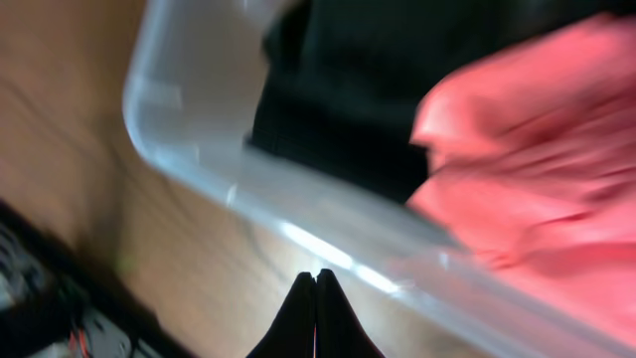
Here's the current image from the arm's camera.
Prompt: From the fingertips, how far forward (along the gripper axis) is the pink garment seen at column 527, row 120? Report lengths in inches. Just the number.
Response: 2.7

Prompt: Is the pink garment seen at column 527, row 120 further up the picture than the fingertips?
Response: yes

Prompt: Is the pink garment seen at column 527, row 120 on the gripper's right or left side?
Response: right

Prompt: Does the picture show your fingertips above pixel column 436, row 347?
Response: yes

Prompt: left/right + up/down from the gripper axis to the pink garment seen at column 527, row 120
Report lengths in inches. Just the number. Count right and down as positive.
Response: (3.7, -1.4)

